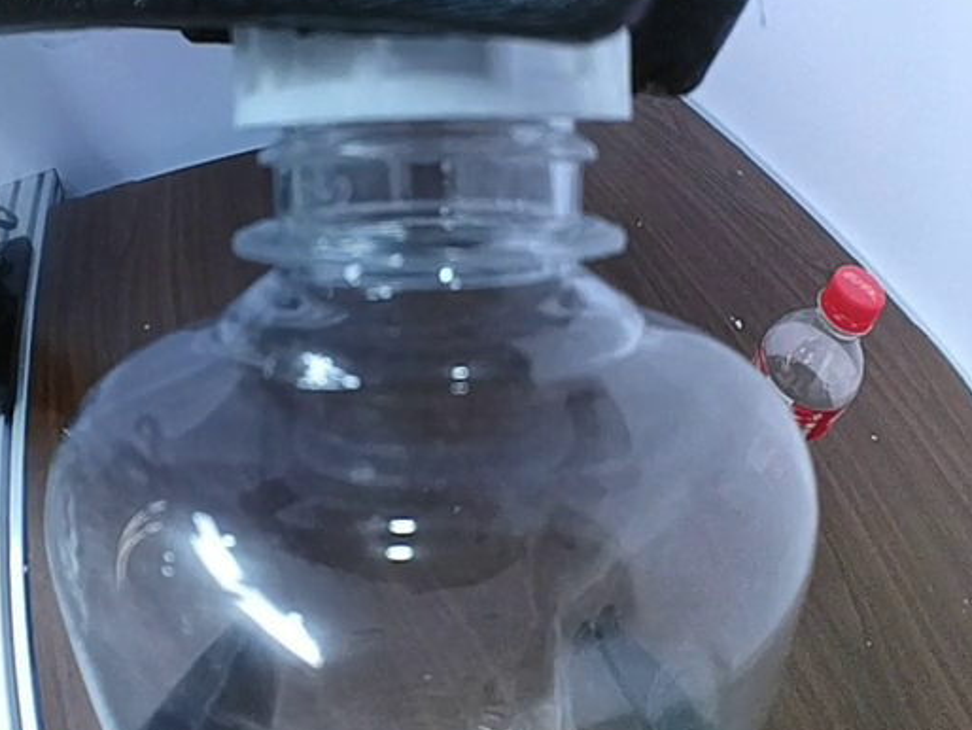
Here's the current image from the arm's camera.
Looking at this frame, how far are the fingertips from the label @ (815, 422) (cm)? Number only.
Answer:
29
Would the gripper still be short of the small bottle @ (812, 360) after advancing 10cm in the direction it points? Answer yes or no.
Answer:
Yes
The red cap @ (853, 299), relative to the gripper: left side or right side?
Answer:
right
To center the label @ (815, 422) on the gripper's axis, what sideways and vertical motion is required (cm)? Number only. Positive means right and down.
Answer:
[21, 9]
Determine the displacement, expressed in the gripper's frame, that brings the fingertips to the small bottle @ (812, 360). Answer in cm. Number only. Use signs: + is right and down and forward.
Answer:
[20, 5, 18]
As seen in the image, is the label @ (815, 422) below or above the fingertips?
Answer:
Above
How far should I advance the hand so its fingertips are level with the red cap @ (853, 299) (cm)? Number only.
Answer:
17
